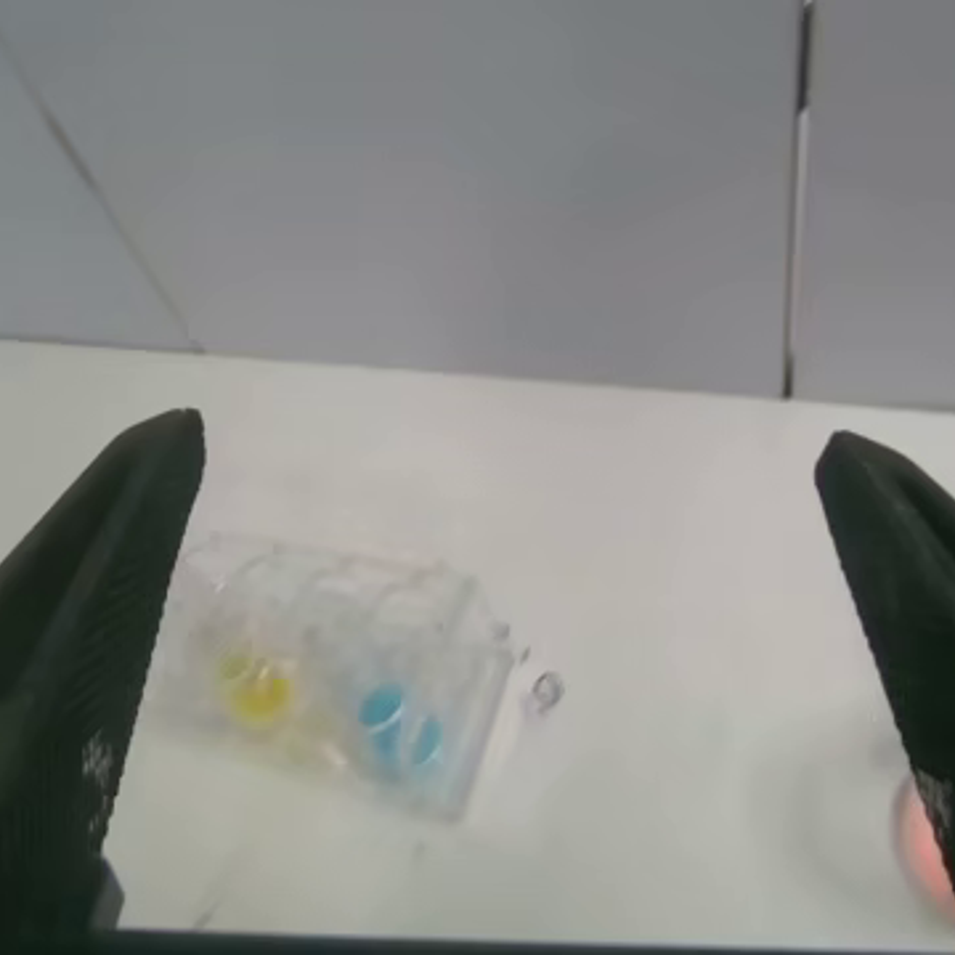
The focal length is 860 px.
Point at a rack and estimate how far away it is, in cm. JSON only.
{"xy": [420, 616], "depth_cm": 37.2}
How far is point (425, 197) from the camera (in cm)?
43.8
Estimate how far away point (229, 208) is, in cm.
49.5
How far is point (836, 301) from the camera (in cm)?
40.6
